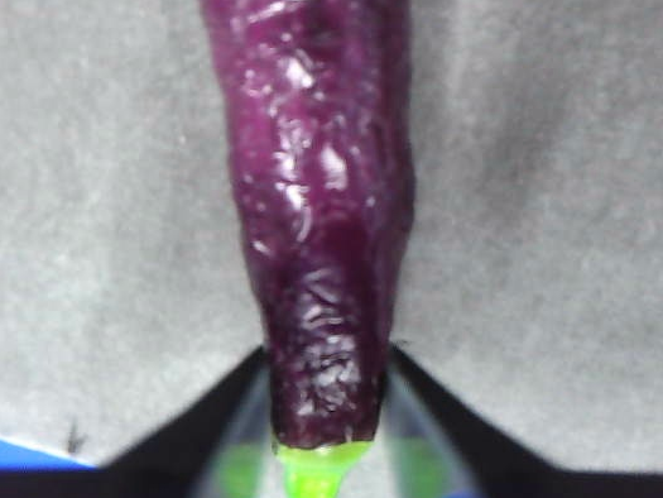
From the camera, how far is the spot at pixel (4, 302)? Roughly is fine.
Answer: 15 centimetres
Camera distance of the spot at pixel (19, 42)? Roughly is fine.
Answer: 13 centimetres
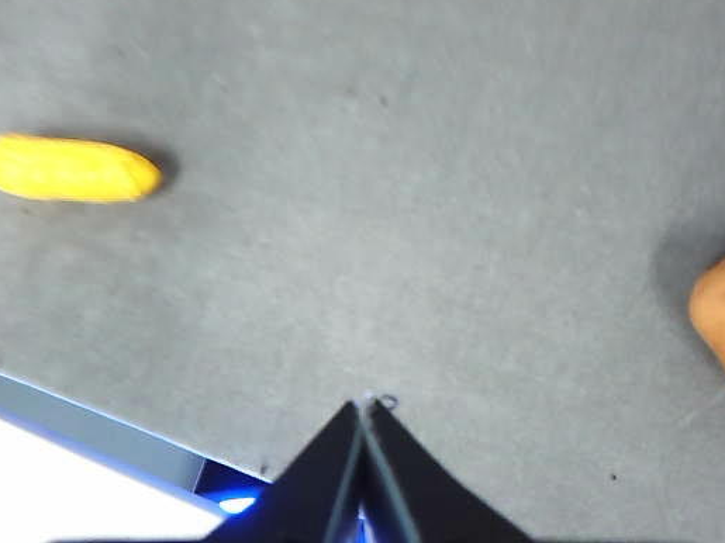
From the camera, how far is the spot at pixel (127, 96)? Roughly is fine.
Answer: 48 centimetres
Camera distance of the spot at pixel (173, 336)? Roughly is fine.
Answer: 43 centimetres
